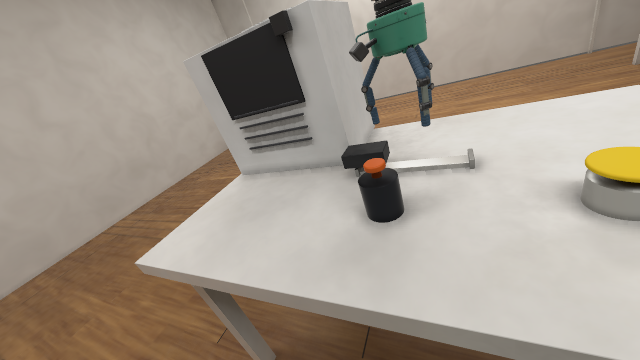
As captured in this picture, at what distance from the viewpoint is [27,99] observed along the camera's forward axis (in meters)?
2.67

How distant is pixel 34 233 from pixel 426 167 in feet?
13.07

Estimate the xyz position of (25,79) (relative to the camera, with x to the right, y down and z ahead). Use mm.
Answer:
(-3222, -1099, 2668)

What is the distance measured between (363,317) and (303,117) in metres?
0.63

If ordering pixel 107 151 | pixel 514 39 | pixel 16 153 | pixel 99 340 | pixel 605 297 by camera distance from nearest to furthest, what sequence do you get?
1. pixel 605 297
2. pixel 99 340
3. pixel 16 153
4. pixel 107 151
5. pixel 514 39

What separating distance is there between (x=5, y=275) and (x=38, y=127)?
1.58 metres

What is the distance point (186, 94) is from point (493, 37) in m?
4.99

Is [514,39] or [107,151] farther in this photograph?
[514,39]

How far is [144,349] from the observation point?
1378 mm

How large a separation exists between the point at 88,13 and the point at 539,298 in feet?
16.25

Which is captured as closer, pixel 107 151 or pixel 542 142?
pixel 542 142

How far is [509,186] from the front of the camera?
53.4 cm

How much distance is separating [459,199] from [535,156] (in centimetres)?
23.8

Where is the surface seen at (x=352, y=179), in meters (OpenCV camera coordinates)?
(0.104, -0.002, 0.777)

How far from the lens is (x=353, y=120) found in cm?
88.8

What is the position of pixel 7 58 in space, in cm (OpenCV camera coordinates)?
(-329.0, -127.9, 256.8)

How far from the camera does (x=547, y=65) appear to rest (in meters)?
3.32

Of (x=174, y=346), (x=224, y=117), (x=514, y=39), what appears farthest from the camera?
(x=514, y=39)

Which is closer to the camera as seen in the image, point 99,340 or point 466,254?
point 466,254

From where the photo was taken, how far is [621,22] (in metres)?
3.06

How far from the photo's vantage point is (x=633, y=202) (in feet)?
1.22

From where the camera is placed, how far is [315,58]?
2.357 ft

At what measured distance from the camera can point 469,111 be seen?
2.81 metres
